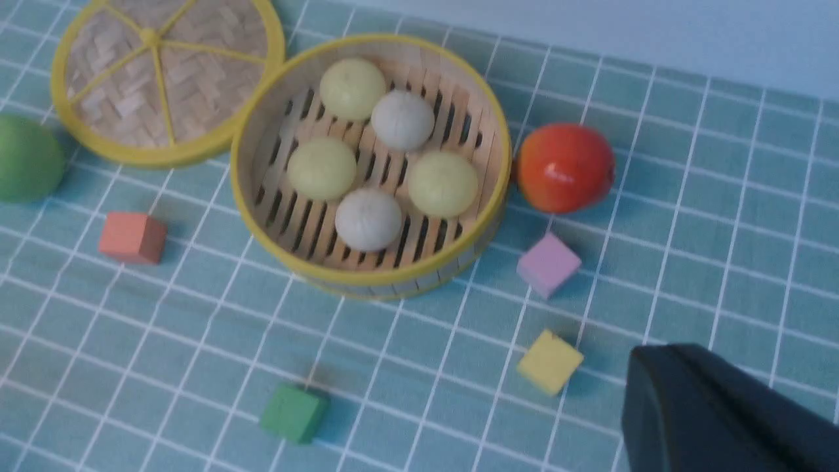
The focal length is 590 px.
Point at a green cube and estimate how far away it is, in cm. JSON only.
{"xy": [292, 415], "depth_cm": 43.7}
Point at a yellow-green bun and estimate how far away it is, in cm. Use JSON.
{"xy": [322, 161], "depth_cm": 47.3}
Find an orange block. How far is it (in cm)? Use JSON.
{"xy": [132, 241], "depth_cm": 49.4}
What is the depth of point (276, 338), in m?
0.491
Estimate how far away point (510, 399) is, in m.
0.458
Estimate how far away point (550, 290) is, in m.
0.454
